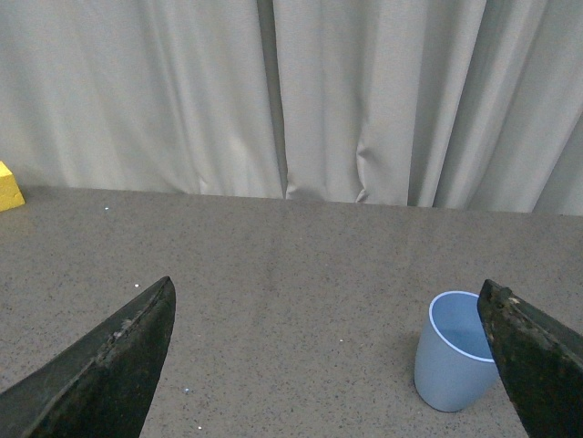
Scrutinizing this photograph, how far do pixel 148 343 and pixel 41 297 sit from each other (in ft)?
1.555

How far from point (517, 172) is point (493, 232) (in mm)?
124

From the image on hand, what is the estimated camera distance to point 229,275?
51.1cm

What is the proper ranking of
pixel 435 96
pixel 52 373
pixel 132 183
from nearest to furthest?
pixel 52 373
pixel 435 96
pixel 132 183

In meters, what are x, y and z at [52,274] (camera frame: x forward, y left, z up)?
(0.489, 0.324, -0.068)

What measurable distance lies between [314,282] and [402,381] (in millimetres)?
171

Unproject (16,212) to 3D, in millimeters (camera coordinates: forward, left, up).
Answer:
(605, 461, 20)

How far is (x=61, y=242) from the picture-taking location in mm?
546

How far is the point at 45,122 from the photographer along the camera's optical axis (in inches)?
23.59

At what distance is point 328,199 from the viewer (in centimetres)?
69.4

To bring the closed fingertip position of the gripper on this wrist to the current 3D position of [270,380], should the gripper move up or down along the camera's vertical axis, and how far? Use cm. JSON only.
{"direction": "down", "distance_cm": 14.7}

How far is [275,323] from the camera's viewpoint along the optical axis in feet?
1.458

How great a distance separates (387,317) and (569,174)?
50.2 cm

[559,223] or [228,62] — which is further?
[559,223]

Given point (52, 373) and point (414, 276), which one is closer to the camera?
point (52, 373)

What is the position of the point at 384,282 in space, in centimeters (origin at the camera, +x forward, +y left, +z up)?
(51.9, -13.4, -8.3)

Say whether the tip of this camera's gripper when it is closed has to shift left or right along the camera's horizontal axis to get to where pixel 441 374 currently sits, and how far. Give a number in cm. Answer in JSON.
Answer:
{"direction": "right", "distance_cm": 12.7}

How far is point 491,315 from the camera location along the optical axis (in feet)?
0.296

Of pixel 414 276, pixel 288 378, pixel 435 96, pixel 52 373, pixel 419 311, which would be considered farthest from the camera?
pixel 435 96

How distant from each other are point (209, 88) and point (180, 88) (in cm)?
4.3

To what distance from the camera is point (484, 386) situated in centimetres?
32.4

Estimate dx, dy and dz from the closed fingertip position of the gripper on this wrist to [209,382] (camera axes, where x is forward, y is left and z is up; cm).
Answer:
(27.6, 9.5, -14.6)

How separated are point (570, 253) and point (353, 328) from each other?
1.436 feet

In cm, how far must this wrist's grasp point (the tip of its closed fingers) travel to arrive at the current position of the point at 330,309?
38.0

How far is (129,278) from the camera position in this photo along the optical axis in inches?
19.39

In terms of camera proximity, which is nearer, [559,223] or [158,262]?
[158,262]

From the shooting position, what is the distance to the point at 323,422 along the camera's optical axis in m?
0.356
